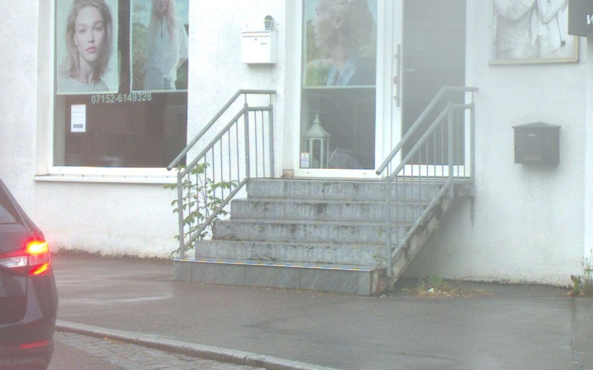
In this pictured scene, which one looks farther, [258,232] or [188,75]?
[188,75]

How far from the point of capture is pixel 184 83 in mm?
18769

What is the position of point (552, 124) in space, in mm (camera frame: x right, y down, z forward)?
(2322, -551, 16070)

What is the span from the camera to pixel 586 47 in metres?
15.8

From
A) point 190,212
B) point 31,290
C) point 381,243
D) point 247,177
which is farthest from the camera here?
point 247,177

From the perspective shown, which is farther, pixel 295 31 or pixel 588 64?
pixel 295 31

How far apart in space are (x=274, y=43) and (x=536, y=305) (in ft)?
12.6

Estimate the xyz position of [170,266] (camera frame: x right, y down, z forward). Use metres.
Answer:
(-1.31, 0.85, 18.48)

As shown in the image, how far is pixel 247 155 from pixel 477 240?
276 centimetres

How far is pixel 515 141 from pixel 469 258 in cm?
119

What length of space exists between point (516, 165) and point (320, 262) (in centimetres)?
206

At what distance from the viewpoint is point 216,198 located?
59.6 feet

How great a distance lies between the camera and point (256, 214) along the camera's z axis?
16914 millimetres

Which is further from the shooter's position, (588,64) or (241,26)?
(241,26)

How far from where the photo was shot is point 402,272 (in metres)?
15.2

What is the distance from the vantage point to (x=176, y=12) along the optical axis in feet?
61.7

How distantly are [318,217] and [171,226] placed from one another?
8.48 feet

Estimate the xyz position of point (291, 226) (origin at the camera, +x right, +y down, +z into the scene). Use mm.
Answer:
(-47, 375, 16257)

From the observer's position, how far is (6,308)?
27.4ft

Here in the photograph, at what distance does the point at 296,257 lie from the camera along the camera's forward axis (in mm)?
15945

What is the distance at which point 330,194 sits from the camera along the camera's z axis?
16.7 meters

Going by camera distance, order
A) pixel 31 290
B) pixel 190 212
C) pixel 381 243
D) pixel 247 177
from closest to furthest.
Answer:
pixel 31 290 → pixel 381 243 → pixel 190 212 → pixel 247 177

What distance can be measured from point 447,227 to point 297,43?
2.91 metres
